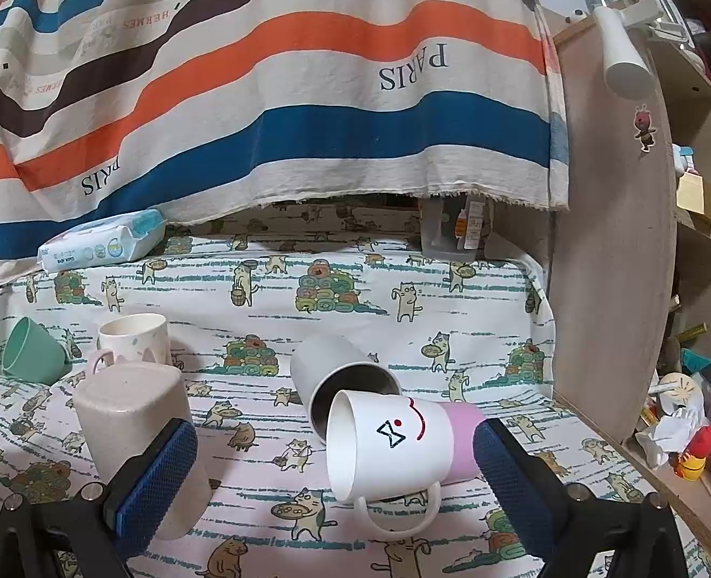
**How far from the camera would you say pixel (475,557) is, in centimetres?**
Around 14.7 cm.

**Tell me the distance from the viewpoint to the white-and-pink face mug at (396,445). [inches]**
Around 7.0 in.

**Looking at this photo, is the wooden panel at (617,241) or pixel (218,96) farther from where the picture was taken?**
Pixel (218,96).

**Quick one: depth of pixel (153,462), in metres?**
Around 0.071 m.

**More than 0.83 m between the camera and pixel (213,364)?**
Nope.

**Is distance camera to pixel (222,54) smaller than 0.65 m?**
Yep.

